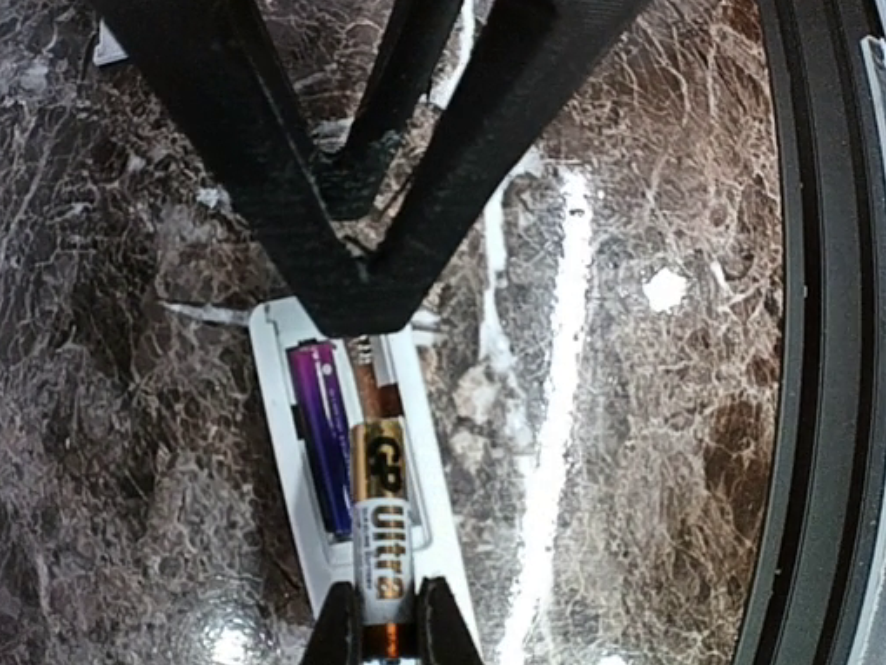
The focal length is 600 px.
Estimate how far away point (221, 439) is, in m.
0.14
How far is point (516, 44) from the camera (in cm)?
6.4
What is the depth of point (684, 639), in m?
0.14
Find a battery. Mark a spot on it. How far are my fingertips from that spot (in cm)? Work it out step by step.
Where the fingertips would meet: pixel (391, 604), depth ≈ 9.2 cm
Battery: pixel (319, 403), depth ≈ 12.8 cm
Forward = object depth - fingertip depth = 12.8 - 9.2 = 3.6 cm
Right of the fingertips ≈ -1.5 cm
Down from the fingertips ≈ -2.9 cm
Distance = √(forward² + right² + down²) = √(3.6² + (-1.5)² + (-2.9)²) = 4.9 cm
